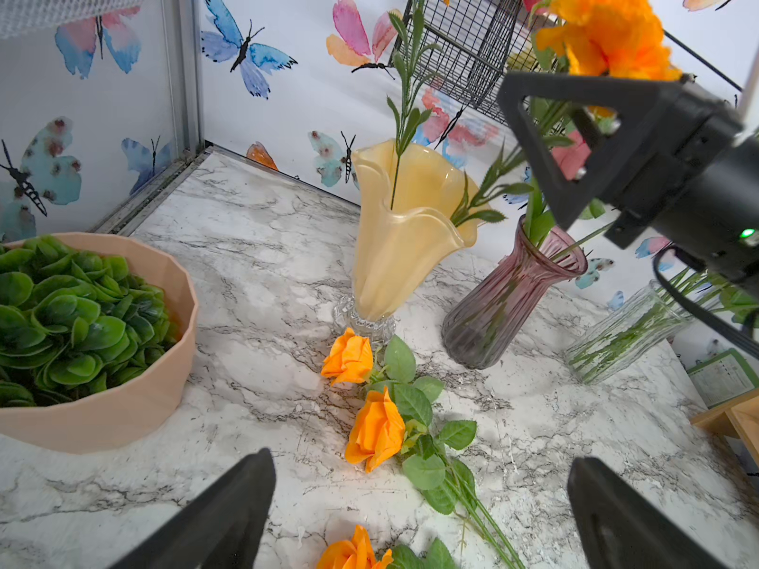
Is the gripper's fingertip position short of the purple vase near column 502, row 305 after moving 200 millimetres forward?
A. No
B. Yes
=> B. Yes
As seen from the wrist camera, should the purple vase near column 502, row 305 be pushed left or right so that it lines up with the gripper?
A. left
B. right
=> A. left
Should the purple vase near column 502, row 305 go down or up in the frame in order to reach the succulent pot near column 109, row 409?
A. down
B. up
=> A. down
Is the succulent pot near column 109, row 409 positioned nearer to the camera than the purple vase near column 502, row 305, or farther away from it? Pick closer or farther.
A. closer
B. farther
=> A. closer
When the succulent pot near column 109, row 409 is moved to the purple vase near column 502, row 305, does it go right or left in the photo?
A. right
B. left
=> A. right
